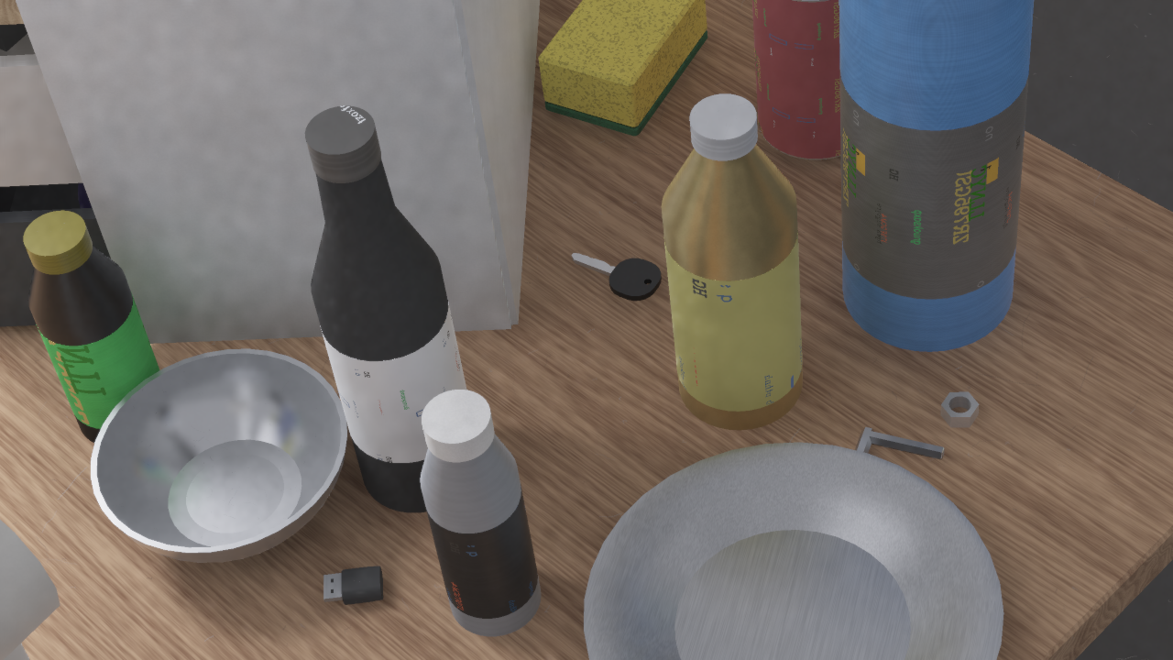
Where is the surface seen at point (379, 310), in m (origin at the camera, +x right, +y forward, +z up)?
(-0.092, 0.989, 0.009)

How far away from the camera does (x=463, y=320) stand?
45.93 inches

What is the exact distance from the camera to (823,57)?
1.171 meters

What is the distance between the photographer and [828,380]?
1127 millimetres

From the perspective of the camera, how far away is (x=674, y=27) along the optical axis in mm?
1258

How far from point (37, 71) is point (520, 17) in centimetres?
29.5

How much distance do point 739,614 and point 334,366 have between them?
22.1cm

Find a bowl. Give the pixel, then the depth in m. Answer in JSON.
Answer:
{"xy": [220, 455], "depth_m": 1.127}

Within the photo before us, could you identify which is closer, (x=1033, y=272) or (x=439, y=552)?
(x=439, y=552)

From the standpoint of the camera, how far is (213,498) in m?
1.109

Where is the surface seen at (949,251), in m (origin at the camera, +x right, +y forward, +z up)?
(0.176, 1.078, 0.038)

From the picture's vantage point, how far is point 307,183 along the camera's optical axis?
109.4cm

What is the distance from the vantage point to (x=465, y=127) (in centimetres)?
106.3

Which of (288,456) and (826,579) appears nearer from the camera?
(826,579)

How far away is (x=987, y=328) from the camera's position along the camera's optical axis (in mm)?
1134

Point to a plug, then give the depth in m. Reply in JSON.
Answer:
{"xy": [354, 586], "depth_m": 1.058}

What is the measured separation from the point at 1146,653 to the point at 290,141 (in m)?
1.153

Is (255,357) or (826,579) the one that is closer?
(826,579)

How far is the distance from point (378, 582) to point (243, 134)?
0.225 m
